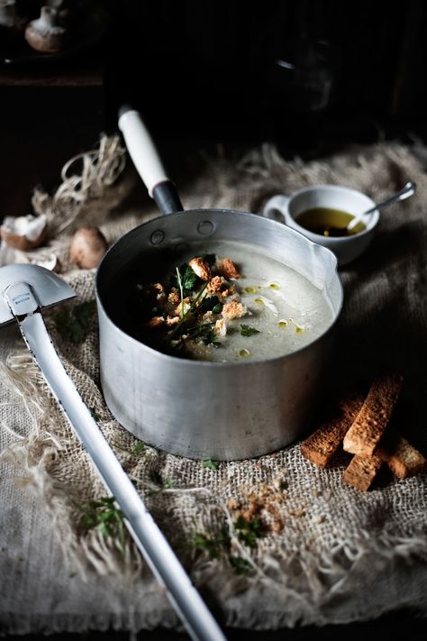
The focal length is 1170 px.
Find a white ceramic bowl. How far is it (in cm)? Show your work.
Pixel: (332, 202)
Opposite edges: (270, 198), (375, 231)
Size in pixels = √((375 - 270)² + (231 - 198)²) = 110 px
Real size ≈ 9.5 cm
Distance from the camera = focal length · real size / size in pixels = 1170 · 9.5 / 110 = 101.0 cm
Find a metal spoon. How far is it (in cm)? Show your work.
Pixel: (384, 204)
Opposite edges: (346, 227), (415, 185)
Size in pixels = √((415 - 346)² + (227 - 185)²) = 81 px
Real size ≈ 7.1 cm
Distance from the camera = focal length · real size / size in pixels = 1170 · 7.1 / 81 = 102.6 cm
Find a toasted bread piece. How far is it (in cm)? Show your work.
Pixel: (373, 416)
Opposite edges: (354, 453), (395, 374)
Size in pixels = √((395 - 354)² + (453 - 374)²) = 89 px
Real size ≈ 6.2 cm
Distance from the camera = focal length · real size / size in pixels = 1170 · 6.2 / 89 = 81.5 cm
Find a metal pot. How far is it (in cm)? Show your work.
Pixel: (204, 386)
Opposite edges: (136, 113), (236, 456)
Size in pixels = √((236 - 136)² + (456 - 113)²) = 357 px
Real size ≈ 24.7 cm
Distance from the camera = focal length · real size / size in pixels = 1170 · 24.7 / 357 = 80.9 cm
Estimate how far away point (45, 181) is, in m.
1.042
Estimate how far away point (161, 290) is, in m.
0.866
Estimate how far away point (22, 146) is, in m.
1.013
